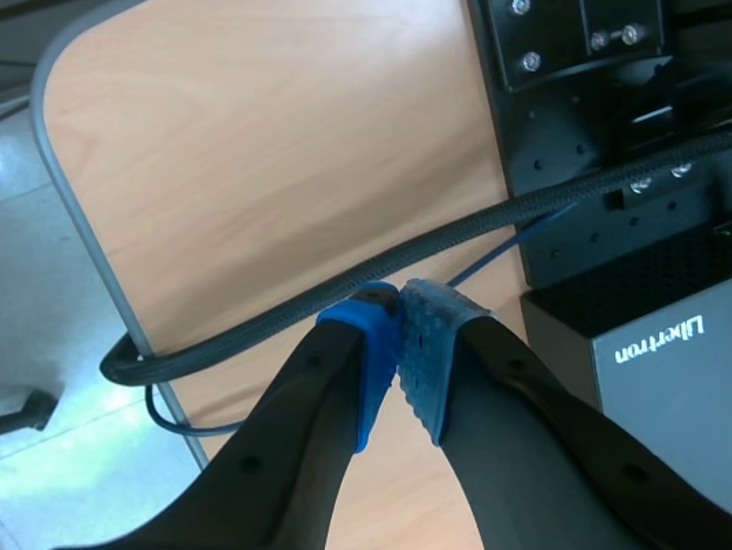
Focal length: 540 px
The point at 485,181 is how far from the camera?
A) 119 mm B) 200 mm C) 71 mm D) 335 mm
D

How far does the point at 54,508 lie from the point of view of this shot?
A) 1149 mm B) 2008 mm
A

Work out how far the point at 8,265 is from the camera's viewpoint.
A) 188 mm B) 568 mm C) 986 mm D) 327 mm
C

What is the depth value of the point at 369,4?
A) 533 mm B) 288 mm
B

Compare the depth of the point at 272,15 and the point at 483,432; which is closer to the camera?
A) the point at 483,432 B) the point at 272,15
A

How far from the point at 54,508 is the point at 272,15?
A) 476 mm B) 1261 mm C) 775 mm
B

